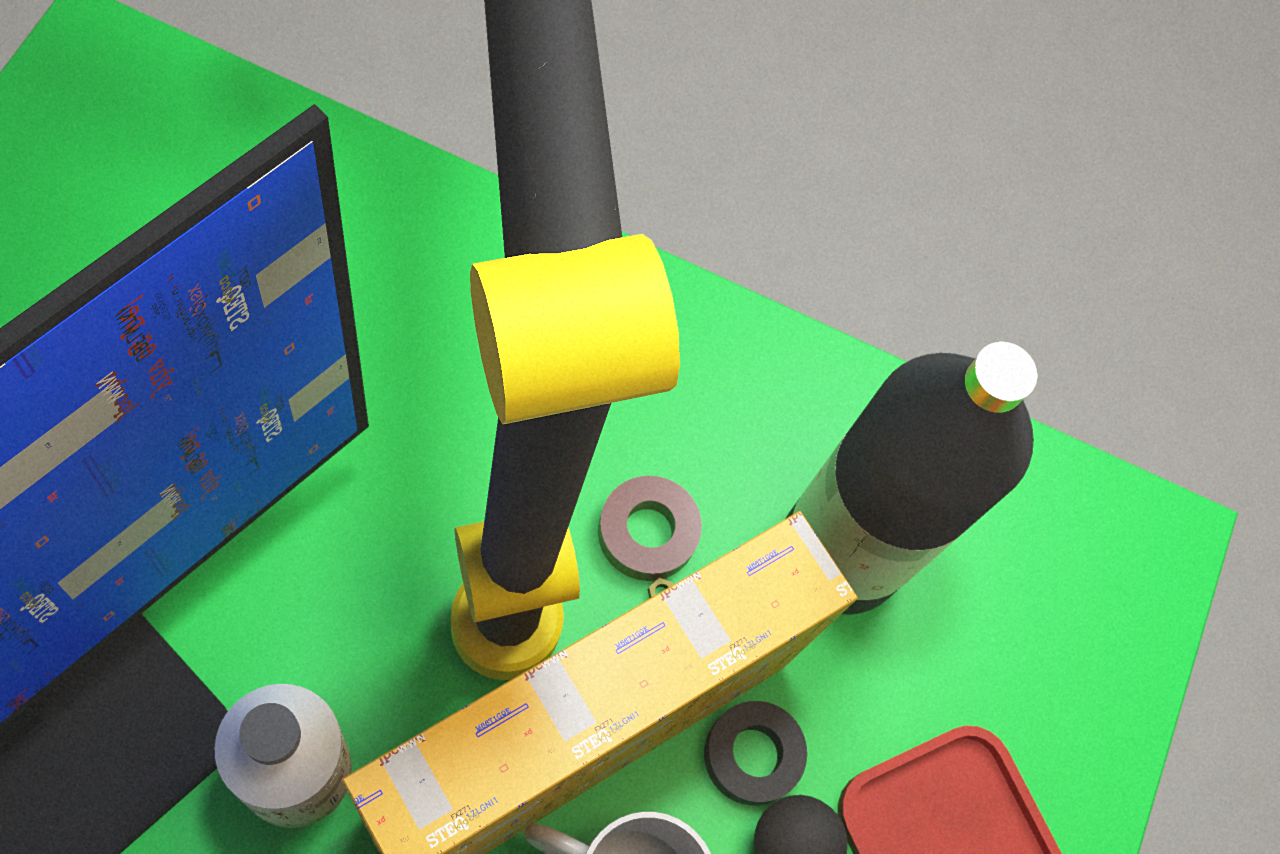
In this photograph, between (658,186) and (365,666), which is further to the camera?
(658,186)

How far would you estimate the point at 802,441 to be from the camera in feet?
3.329

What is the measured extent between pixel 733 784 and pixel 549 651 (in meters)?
0.140

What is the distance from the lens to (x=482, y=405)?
3.264 feet

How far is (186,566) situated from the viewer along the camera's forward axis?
2.740 ft

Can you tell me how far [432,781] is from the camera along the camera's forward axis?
0.720 metres

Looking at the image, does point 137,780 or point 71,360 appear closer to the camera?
point 71,360

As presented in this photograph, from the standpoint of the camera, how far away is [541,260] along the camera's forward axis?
470mm

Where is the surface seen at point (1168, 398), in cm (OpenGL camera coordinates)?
(66.5, 3.6, -184.9)

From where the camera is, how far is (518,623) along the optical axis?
848 mm

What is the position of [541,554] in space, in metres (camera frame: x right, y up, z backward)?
(-0.047, -0.061, -0.703)

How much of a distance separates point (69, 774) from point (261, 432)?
0.265 metres

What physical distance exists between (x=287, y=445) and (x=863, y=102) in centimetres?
131.6

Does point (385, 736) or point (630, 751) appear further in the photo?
point (385, 736)

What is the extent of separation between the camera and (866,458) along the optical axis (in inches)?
30.82

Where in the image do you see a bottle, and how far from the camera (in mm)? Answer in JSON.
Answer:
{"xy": [283, 755], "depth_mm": 755}

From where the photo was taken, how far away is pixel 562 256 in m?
0.471

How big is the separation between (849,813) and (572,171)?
0.553m
